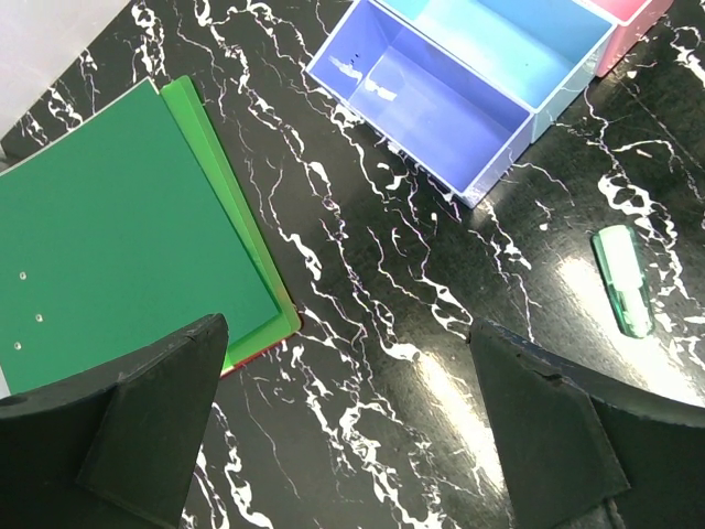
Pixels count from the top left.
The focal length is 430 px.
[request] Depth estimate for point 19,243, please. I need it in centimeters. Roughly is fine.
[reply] Its depth is about 46 cm.
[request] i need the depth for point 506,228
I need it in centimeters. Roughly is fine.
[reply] 36 cm, roughly.
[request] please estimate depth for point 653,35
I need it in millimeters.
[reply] That's 334 mm.
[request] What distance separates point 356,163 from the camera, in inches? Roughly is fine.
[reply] The camera is 16 in from point 356,163.
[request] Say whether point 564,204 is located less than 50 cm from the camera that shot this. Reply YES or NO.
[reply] YES
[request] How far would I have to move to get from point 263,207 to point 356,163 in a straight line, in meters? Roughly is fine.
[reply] Just about 0.11 m.
